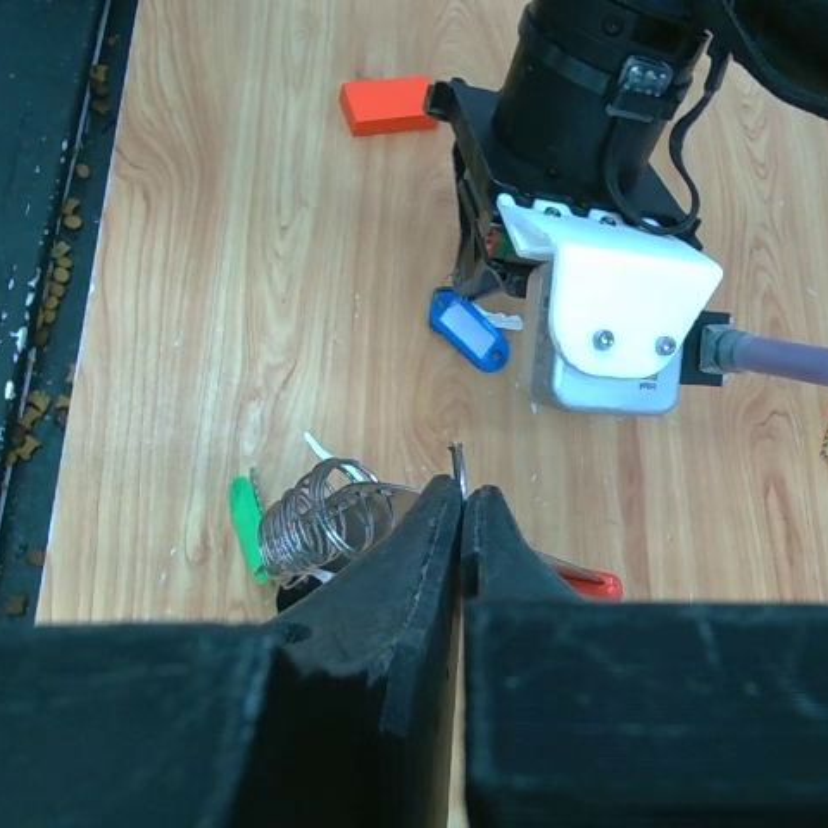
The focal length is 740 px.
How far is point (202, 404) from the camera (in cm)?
32.7
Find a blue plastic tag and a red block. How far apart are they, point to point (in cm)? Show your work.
Blue plastic tag: pixel (457, 319), depth ≈ 37.0 cm
Red block: pixel (382, 104), depth ≈ 39.1 cm
Gap across the image ≈ 12.4 cm
Depth gap = 39.1 - 37.0 = 2.1 cm
Total distance = √(gap across the image² + depth gap²) = √(12.4² + 2.1²) = 12.6 cm
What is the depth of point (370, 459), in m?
0.346
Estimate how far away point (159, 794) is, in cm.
2.9
